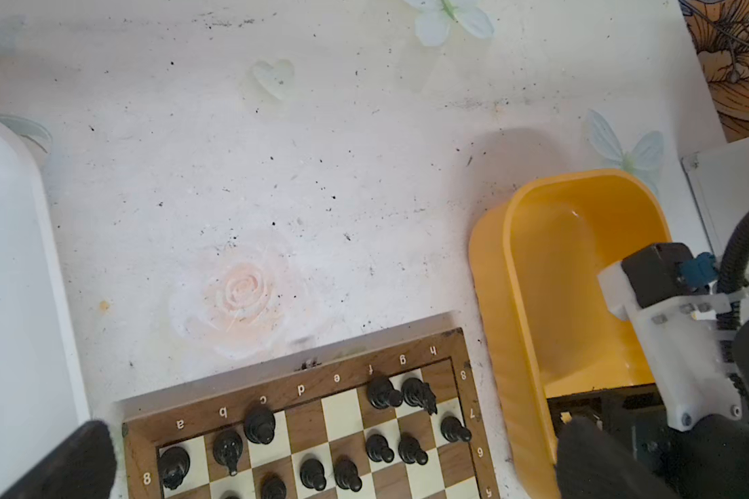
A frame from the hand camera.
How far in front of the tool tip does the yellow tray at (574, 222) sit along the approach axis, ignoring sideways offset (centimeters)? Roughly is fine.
30 centimeters.
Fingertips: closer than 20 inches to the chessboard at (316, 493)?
Yes.
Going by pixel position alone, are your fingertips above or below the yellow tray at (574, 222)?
Below.
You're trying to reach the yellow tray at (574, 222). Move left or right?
Right.
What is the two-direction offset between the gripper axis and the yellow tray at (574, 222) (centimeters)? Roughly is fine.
Right: 22 centimeters, down: 13 centimeters.
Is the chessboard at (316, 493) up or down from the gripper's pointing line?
Down.
